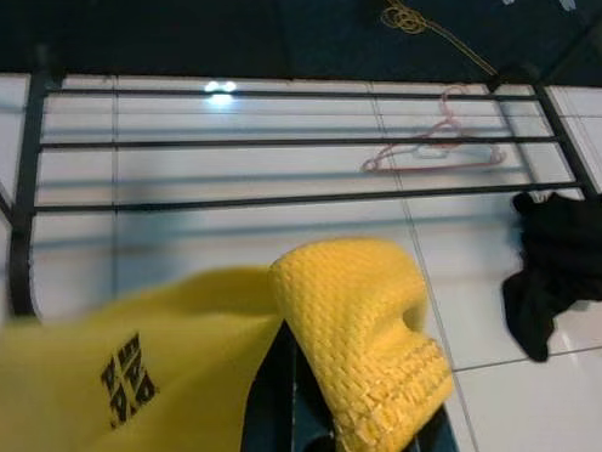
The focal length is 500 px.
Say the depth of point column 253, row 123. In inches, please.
The camera is 38.6 inches from point column 253, row 123.
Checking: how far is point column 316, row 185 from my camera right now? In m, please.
Point column 316, row 185 sits about 0.953 meters away.
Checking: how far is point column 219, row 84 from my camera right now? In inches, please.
Depth: 39.9 inches.
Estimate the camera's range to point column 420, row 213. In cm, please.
98.7 centimeters.
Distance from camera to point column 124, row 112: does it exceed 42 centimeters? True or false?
True.
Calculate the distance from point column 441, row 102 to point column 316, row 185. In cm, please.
39.9 centimeters or so.
